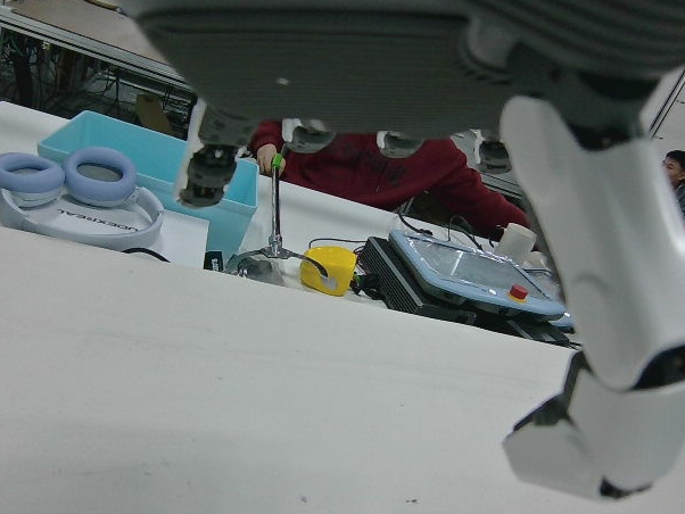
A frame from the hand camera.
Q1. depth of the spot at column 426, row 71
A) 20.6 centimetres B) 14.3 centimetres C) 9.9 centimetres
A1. B) 14.3 centimetres

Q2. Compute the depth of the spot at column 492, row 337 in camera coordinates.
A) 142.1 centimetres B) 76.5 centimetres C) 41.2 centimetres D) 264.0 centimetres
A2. B) 76.5 centimetres

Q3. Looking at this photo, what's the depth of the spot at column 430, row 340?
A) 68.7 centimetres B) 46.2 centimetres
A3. A) 68.7 centimetres

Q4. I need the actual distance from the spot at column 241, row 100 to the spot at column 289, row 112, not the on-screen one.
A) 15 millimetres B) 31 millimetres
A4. A) 15 millimetres

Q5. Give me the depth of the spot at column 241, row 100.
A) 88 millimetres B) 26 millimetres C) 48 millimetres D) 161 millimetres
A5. D) 161 millimetres

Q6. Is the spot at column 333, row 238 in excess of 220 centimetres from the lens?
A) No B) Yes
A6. A) No

